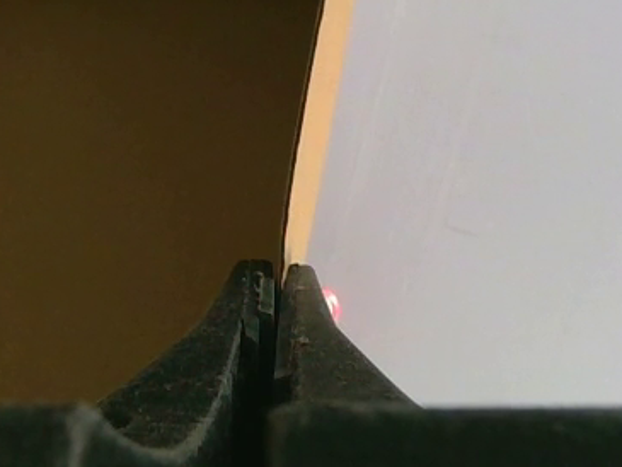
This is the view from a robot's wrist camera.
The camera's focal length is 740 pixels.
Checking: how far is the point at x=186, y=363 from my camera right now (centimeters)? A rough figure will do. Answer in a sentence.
The z-distance from the camera to the point at x=186, y=363 is 9 centimeters.
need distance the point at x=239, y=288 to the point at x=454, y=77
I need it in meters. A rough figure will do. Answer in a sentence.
The segment joining the point at x=239, y=288 and the point at x=454, y=77 has a length of 0.45 meters.
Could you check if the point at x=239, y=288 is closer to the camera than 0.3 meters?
Yes.
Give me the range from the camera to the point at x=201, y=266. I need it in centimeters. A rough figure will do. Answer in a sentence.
The estimated depth of the point at x=201, y=266 from the camera is 19 centimeters.
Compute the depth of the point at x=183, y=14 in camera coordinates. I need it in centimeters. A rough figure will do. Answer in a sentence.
The z-distance from the camera to the point at x=183, y=14 is 20 centimeters.
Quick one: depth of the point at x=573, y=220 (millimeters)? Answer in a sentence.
In camera coordinates, the point at x=573, y=220 has a depth of 551 millimeters.
